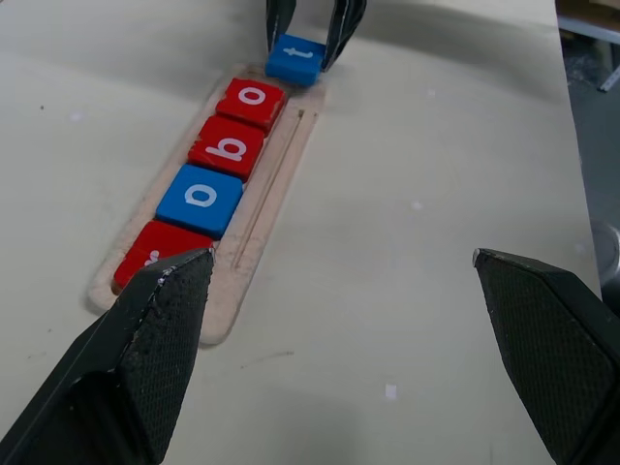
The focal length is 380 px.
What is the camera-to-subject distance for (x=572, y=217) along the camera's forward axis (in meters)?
0.20

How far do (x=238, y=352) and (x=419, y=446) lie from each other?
7.4cm

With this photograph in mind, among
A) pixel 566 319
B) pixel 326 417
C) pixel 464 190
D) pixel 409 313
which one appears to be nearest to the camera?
pixel 566 319

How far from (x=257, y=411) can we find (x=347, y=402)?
0.109 feet

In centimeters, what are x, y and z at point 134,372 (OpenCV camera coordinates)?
(-2.8, 2.2, 6.1)

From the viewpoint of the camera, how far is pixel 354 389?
0.471ft

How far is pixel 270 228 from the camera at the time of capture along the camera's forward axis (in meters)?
0.18

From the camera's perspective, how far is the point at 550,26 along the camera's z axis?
30.6 cm

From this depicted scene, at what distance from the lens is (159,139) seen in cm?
19.9

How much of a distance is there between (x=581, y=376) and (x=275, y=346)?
0.11 m

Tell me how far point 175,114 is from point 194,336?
15.8 cm

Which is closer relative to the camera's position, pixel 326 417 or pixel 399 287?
pixel 326 417

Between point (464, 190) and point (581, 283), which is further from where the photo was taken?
point (464, 190)

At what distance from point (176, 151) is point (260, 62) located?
86 millimetres

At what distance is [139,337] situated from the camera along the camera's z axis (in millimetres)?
63

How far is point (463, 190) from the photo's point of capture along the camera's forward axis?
203 mm

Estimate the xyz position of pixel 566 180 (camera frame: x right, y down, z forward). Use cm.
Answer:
(14.7, -3.1, 21.6)

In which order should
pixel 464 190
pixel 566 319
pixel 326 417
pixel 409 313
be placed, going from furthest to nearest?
pixel 464 190
pixel 409 313
pixel 326 417
pixel 566 319

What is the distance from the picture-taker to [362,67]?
0.25 meters

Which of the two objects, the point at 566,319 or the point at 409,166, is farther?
the point at 409,166

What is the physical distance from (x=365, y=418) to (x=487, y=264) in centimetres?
7.8

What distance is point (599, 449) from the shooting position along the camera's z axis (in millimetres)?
62

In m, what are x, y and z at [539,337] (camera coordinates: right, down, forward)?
(0.044, 0.020, 0.073)
